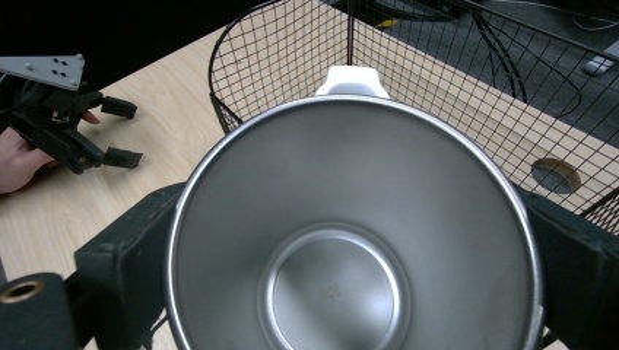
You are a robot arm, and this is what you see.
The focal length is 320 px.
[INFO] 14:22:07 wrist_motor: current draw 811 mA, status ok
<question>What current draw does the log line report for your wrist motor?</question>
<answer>811 mA</answer>
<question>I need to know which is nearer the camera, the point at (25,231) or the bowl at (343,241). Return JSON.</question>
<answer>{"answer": "bowl at (343,241)"}</answer>
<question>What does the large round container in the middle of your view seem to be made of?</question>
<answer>It seems to be made of grey, shiny-rimmed metal.</answer>
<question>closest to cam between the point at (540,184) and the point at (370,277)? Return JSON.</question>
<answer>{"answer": "point at (370,277)"}</answer>
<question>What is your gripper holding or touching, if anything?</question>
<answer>It appears to be holding a large round metal bowl between its dark fingers.</answer>
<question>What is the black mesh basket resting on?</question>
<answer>The basket is resting on a light wood-look tabletop.</answer>
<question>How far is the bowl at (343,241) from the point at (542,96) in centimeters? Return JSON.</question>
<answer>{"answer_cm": 151.6}</answer>
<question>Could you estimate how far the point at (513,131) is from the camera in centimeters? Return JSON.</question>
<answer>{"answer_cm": 38.9}</answer>
